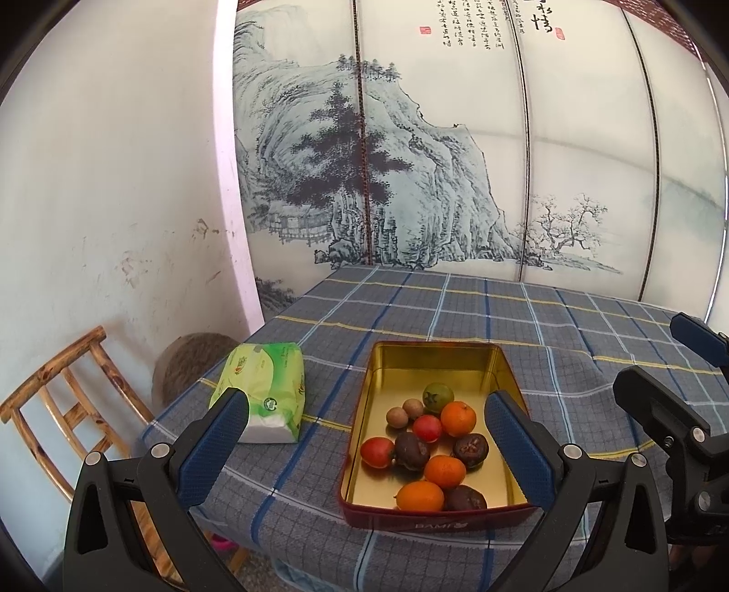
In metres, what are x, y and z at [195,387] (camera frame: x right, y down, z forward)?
(-0.259, 0.121, 0.358)

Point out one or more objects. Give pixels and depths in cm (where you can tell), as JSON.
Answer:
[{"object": "gold-lined red tin", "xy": [437, 359], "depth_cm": 37.8}, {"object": "painted screen", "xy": [455, 159], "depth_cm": 69.8}, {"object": "green tissue pack", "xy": [262, 391], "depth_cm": 28.4}, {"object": "wooden stool", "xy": [74, 416]}]

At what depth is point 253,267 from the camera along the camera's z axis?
3.478ft

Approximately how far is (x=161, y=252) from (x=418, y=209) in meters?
0.842

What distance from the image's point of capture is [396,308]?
0.575 m

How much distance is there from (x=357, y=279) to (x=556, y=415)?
22.66 inches

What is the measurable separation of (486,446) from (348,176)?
0.803 meters

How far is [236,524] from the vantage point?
0.185 meters

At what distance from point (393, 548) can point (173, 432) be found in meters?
0.296

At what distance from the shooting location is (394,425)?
0.291 metres

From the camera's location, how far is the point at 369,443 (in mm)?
251

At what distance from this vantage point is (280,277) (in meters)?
1.045

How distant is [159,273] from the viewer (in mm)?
737

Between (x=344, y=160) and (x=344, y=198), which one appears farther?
(x=344, y=198)

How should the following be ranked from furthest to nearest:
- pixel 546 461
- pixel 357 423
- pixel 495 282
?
pixel 495 282 → pixel 357 423 → pixel 546 461

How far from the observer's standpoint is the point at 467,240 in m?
0.800

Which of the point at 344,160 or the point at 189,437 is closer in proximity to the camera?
the point at 189,437

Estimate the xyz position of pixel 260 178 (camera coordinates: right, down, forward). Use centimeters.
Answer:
(-37.5, -46.3, 87.1)
